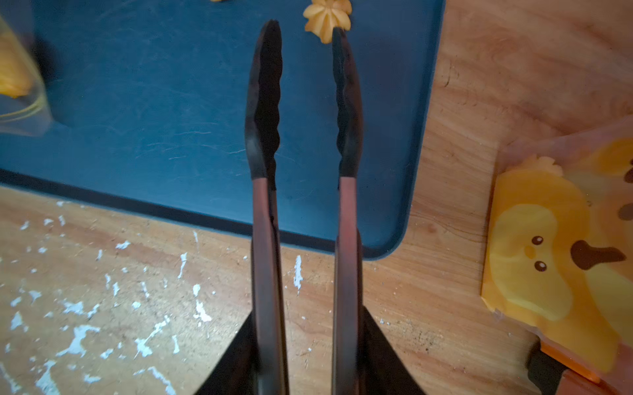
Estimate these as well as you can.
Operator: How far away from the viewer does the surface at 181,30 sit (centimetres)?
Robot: about 19.8 cm
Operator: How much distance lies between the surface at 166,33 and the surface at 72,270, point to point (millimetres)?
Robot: about 209 mm
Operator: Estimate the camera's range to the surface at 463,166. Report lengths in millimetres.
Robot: about 222 mm
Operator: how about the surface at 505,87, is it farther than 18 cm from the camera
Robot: yes
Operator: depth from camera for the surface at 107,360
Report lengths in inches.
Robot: about 7.5 in
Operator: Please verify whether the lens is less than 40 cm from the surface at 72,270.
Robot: yes
